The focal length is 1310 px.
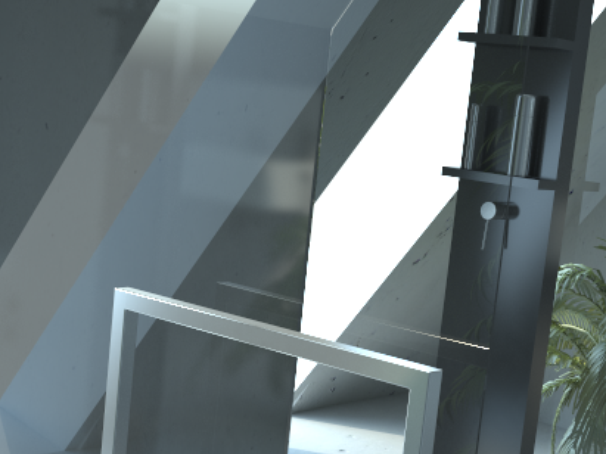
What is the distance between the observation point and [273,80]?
6.71 feet

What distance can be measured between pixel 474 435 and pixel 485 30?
0.56 meters

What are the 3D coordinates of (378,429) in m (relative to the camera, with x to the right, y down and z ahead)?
(0.11, 0.30, 1.91)

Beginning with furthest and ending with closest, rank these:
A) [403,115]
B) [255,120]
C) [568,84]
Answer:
1. [568,84]
2. [255,120]
3. [403,115]

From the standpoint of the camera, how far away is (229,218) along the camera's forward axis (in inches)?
83.1

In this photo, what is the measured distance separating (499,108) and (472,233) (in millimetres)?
175

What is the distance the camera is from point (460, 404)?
1813 mm

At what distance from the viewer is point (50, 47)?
2410mm

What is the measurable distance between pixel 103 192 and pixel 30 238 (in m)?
0.23

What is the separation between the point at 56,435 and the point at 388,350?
2.63ft

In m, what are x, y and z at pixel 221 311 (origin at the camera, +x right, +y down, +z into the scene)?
(-0.13, 0.14, 2.13)

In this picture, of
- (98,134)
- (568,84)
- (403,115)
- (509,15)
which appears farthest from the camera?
(568,84)

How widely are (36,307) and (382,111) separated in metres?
0.88

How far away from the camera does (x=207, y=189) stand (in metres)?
2.15

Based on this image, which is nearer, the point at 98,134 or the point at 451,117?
the point at 451,117

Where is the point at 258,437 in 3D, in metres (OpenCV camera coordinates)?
(-0.07, 0.33, 2.07)

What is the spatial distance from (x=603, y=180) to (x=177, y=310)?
3.80ft

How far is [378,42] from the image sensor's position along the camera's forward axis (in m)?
1.91

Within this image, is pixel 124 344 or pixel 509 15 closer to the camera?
pixel 509 15

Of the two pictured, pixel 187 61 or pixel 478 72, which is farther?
pixel 187 61

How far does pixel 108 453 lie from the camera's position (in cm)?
212

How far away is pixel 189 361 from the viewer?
2.18 meters

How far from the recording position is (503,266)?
288cm
